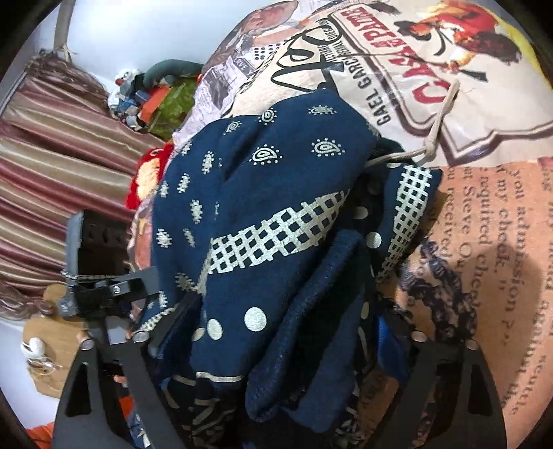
Q: Out of the point at (274, 200) and the red plush @ (148, 172), which is closer in?
A: point at (274, 200)
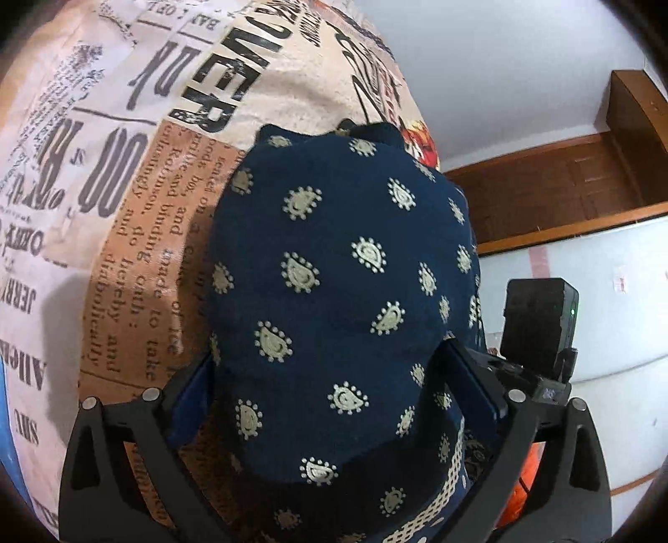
Q: Out of the point at (337, 214) and the point at (418, 74), which is closer in?
A: point at (337, 214)
